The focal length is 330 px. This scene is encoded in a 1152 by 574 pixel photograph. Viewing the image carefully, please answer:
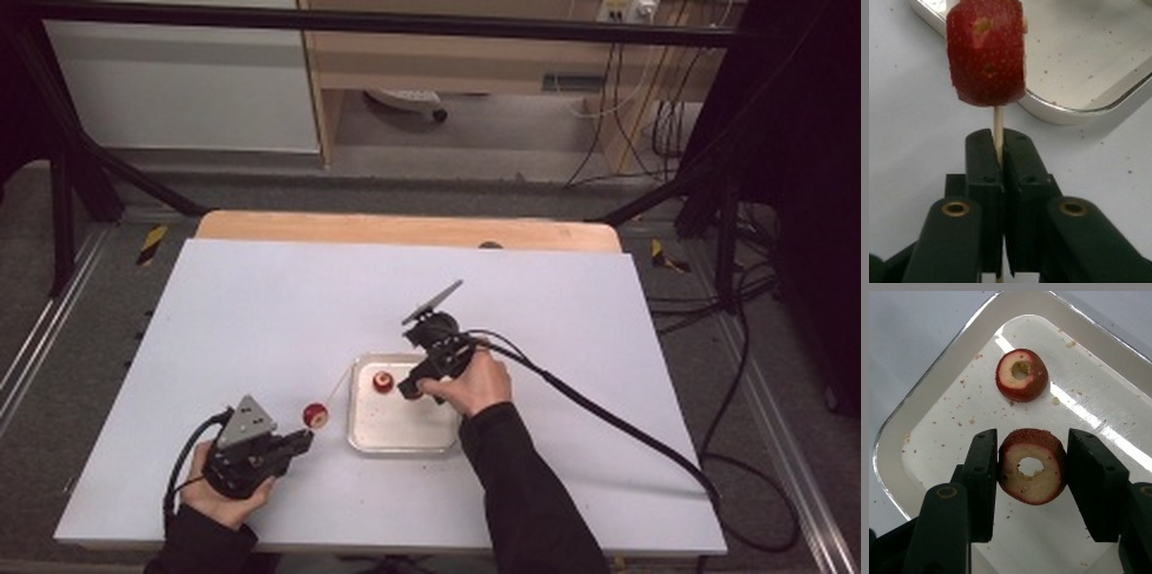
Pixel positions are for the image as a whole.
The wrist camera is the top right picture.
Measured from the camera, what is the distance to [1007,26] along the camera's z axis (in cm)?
7.1

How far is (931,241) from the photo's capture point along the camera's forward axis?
0.059m

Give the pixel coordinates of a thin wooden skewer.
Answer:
(998, 118)

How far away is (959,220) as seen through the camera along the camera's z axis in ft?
0.215

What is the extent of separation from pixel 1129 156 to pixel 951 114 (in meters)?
0.087

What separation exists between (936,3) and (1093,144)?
12.5 cm

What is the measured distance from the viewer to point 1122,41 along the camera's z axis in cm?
21.0

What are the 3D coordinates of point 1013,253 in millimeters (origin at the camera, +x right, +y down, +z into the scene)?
(0, 26, 78)

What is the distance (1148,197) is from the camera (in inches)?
6.07

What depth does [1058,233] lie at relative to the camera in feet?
0.208

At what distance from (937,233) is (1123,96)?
0.123m

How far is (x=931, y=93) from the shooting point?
0.161 metres

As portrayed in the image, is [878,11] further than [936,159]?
Yes

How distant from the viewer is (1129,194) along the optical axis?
0.153 meters

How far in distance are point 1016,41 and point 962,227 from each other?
41mm

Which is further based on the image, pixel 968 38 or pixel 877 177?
pixel 877 177

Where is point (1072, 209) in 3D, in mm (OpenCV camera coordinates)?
(13, 14, 71)

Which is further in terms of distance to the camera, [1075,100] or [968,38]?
[1075,100]
